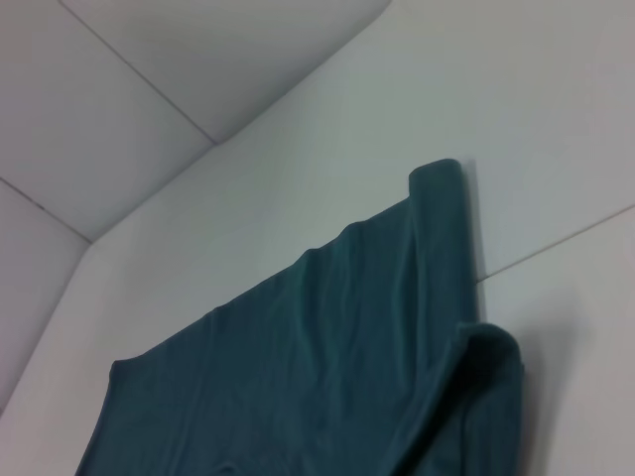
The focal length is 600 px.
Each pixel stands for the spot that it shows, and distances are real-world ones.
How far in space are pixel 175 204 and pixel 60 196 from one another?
30.6 cm

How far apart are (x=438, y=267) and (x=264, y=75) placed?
621mm

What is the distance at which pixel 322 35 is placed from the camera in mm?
892

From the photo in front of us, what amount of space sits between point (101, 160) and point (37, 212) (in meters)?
0.20

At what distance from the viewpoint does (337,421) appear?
40.8 cm

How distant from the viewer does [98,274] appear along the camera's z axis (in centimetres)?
108.2

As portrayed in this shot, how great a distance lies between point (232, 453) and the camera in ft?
1.54

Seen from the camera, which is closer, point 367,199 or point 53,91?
point 367,199

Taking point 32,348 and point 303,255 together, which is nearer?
point 303,255

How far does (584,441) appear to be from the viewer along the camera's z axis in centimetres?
28.5

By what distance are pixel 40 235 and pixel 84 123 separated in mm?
267

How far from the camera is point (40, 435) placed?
795 mm

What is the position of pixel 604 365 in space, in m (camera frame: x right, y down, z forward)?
(0.140, 0.062, 0.302)

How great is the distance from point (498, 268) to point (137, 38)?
746mm

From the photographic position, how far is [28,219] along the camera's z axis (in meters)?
1.17

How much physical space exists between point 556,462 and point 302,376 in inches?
8.69

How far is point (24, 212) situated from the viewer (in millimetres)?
1173

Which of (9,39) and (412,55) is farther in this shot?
(9,39)

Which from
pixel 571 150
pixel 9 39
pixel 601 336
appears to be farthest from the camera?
pixel 9 39

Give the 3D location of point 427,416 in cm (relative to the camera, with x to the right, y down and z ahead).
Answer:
(5.3, 9.0, 30.8)

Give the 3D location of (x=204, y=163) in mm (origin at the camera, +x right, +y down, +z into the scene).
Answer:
(-206, -134, 1043)

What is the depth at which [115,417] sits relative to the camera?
66.4 centimetres

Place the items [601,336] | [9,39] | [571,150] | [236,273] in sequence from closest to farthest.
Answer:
1. [601,336]
2. [571,150]
3. [236,273]
4. [9,39]
